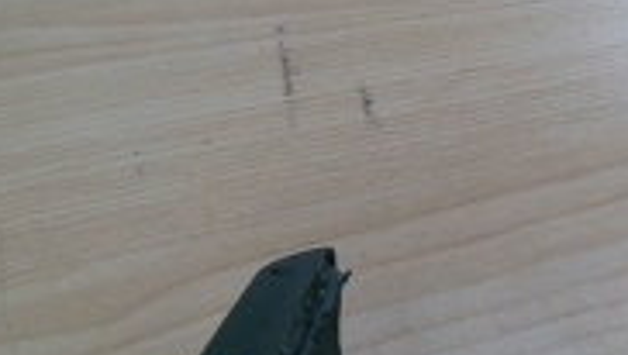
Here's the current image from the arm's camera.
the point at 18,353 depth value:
19cm.
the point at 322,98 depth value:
22cm.
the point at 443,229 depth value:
19cm.
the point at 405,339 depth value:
17cm.
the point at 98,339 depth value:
18cm.
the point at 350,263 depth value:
18cm.
